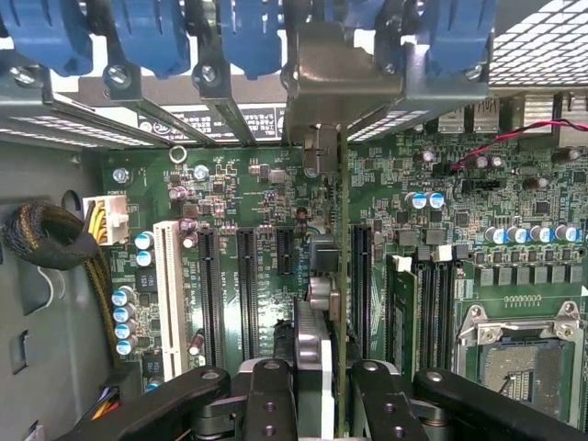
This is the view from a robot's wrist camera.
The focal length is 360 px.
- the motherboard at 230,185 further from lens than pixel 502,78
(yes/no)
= Yes.
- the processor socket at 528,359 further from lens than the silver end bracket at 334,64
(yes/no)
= Yes.
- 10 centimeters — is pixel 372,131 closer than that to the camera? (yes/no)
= No.
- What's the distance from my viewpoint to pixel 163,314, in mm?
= 185
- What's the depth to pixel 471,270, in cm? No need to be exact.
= 20
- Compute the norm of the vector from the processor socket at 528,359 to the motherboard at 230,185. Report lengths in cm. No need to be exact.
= 20
